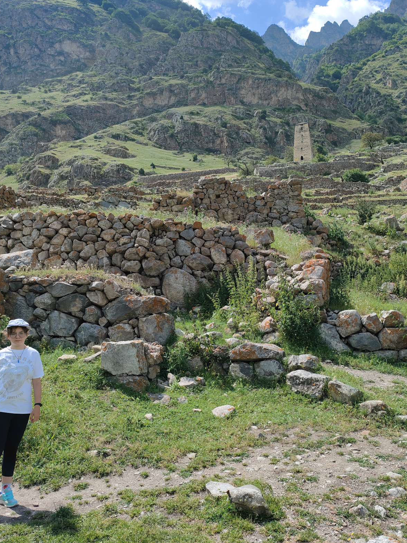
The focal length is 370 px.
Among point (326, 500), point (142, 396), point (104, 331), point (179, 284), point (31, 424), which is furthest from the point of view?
point (179, 284)

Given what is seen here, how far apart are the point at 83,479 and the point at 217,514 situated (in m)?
1.52

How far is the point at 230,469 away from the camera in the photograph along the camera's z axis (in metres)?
3.89

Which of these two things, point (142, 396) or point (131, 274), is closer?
point (142, 396)

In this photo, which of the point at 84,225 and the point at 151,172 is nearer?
the point at 84,225

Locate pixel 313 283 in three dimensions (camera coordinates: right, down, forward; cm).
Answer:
(221, 23, 719)

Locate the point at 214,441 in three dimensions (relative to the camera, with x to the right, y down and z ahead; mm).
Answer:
(142, 2044, 4404)

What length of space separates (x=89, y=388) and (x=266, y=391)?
2.67 meters

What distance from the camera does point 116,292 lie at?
23.6 ft

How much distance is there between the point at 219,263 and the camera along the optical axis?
9.18 metres

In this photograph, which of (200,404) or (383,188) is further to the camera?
(383,188)

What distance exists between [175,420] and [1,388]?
7.08ft

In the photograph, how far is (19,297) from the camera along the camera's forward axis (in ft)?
23.5

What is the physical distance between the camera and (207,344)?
6.37 meters

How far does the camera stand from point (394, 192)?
1117 inches

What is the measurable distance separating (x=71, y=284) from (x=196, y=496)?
4852 millimetres

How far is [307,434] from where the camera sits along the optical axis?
4.47m

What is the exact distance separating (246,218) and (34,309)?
8.24 metres

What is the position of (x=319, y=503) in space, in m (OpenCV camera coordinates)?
(1.05, 2.09, 3.25)

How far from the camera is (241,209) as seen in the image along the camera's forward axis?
43.6 ft

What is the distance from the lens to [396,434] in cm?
440

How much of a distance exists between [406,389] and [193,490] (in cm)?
379

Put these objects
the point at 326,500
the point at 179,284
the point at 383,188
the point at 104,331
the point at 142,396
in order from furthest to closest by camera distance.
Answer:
the point at 383,188
the point at 179,284
the point at 104,331
the point at 142,396
the point at 326,500
